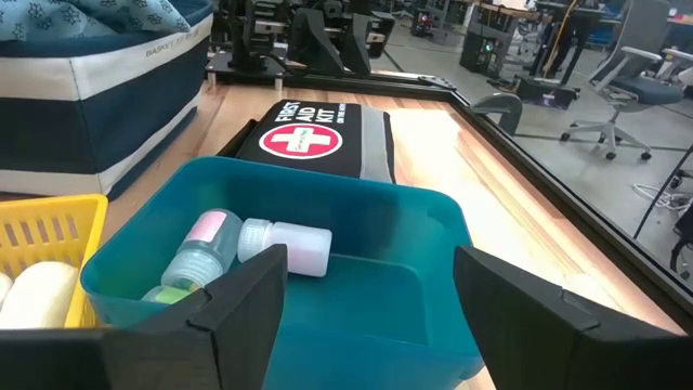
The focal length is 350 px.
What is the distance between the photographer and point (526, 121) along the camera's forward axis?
10.355ft

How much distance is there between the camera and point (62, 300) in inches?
7.16

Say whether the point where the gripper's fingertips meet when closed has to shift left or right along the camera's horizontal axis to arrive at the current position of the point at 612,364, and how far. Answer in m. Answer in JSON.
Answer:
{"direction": "right", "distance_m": 0.031}

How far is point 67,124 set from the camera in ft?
0.76

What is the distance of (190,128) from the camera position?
424 millimetres

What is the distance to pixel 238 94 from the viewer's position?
0.54 m

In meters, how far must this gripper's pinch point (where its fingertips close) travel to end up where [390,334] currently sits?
0.13

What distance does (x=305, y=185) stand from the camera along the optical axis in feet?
0.80

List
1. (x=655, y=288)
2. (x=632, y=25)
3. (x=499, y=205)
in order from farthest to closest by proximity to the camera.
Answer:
(x=632, y=25)
(x=499, y=205)
(x=655, y=288)

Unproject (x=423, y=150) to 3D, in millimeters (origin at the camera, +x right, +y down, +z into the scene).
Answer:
(106, -62, 460)

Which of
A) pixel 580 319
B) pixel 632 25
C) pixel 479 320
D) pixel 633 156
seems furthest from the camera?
pixel 633 156

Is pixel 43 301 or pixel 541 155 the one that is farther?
pixel 541 155

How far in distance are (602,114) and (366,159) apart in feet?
13.05

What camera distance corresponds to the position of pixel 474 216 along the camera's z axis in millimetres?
346

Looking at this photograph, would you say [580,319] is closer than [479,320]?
Yes

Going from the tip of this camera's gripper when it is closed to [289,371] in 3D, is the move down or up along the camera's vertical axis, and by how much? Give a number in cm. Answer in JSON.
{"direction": "down", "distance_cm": 6.3}

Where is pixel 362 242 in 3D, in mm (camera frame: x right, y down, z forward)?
(15, 34, 263)

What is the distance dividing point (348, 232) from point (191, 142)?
237 mm

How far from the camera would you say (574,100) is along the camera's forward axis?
11.367 ft

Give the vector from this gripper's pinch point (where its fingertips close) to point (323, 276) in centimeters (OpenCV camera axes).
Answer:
(-2.5, 3.9, 14.2)

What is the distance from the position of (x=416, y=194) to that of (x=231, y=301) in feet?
0.61

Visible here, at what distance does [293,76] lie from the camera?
594 mm

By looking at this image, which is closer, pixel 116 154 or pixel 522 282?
pixel 522 282

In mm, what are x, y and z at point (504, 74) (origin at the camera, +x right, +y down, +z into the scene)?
(1743, -1327, 3763)

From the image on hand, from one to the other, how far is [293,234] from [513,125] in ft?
1.62

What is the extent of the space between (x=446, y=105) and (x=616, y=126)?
3450mm

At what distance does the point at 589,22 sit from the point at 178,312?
4423 mm
